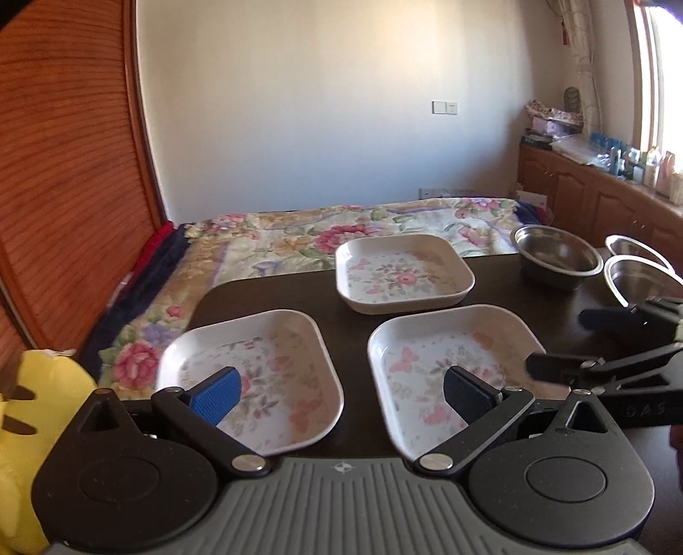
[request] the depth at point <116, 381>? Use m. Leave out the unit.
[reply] 0.51
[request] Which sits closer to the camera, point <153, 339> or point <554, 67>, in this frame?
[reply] point <153, 339>
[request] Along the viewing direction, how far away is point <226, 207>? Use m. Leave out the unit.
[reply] 1.97
